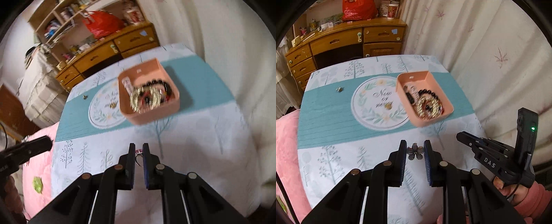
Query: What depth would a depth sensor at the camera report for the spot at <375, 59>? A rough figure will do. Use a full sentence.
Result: Looking through the camera, the spot at <375, 59> is about 402 mm away.
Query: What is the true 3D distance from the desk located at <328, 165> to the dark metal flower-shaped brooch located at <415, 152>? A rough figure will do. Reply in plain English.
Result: Straight-line distance, the desk located at <328, 165> to the dark metal flower-shaped brooch located at <415, 152>: 247 mm.
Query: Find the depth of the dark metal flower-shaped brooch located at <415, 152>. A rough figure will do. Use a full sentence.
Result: The dark metal flower-shaped brooch located at <415, 152> is at a depth of 125 mm.
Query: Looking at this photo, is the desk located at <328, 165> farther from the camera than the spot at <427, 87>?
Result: No
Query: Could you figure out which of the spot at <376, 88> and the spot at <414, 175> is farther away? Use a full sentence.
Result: Of the spot at <376, 88> and the spot at <414, 175>, the one sitting further away is the spot at <376, 88>.
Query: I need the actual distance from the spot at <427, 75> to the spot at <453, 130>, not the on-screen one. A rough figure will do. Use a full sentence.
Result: The segment joining the spot at <427, 75> and the spot at <453, 130> has a length of 220 mm.
